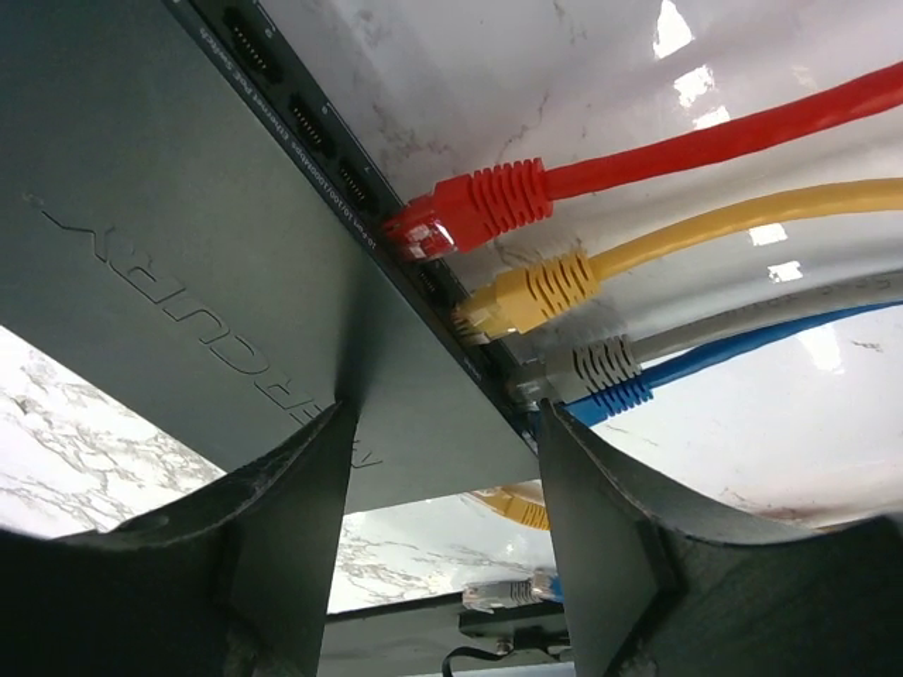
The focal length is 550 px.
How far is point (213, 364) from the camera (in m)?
0.141
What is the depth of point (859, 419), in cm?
17.0
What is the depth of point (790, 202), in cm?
10.8
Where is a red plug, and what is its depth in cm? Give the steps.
Pixel: (469, 210)
Edge pixels: (388, 236), (543, 189)
Size in pixels = sqrt((543 - 388)**2 + (236 - 189)**2) = 162 px
Physical size ~ 3.4 cm
Distance from the camera = focal length * physical size / size in pixels = 550 * 3.4 / 162 = 11.5 cm
